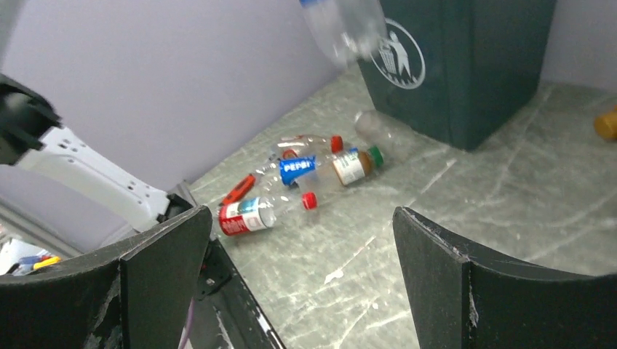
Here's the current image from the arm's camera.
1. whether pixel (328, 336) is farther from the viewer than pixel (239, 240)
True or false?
False
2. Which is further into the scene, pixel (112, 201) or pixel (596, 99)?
Pixel (596, 99), I'd say.
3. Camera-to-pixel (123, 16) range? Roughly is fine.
634 millimeters.
